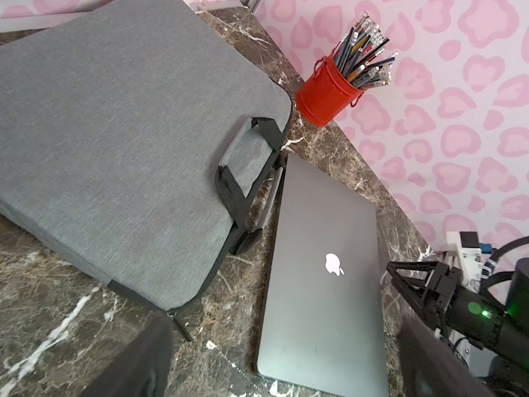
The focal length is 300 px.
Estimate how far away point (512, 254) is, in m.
0.647
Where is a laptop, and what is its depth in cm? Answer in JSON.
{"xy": [322, 349], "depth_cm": 38.3}
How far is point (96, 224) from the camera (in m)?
0.283
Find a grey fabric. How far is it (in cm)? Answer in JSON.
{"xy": [84, 123], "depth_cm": 32.2}
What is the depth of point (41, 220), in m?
0.261
